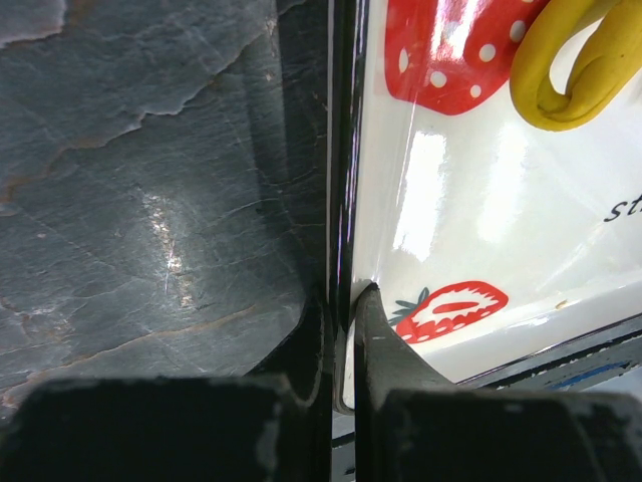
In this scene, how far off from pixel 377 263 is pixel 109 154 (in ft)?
0.281

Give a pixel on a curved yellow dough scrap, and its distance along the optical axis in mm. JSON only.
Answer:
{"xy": [577, 71], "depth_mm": 85}

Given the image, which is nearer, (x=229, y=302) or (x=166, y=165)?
(x=166, y=165)

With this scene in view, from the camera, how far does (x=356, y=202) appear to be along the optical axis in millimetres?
116

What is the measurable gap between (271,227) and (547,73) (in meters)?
0.076

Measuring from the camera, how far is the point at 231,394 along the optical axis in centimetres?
3.4

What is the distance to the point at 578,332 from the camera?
284 mm

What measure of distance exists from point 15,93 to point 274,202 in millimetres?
56

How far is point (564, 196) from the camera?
14.9cm

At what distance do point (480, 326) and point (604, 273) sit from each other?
72 mm

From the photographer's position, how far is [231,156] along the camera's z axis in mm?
99

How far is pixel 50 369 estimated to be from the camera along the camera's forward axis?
0.447 ft

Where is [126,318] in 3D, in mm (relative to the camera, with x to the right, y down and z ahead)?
(-56, 23, 129)

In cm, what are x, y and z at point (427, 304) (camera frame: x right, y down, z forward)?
(4.4, 2.6, 17.8)

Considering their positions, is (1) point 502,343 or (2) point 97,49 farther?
(1) point 502,343

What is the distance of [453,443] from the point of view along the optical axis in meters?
0.030

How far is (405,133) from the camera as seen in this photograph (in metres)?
0.106

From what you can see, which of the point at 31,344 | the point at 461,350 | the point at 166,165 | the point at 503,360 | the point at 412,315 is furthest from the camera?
the point at 503,360
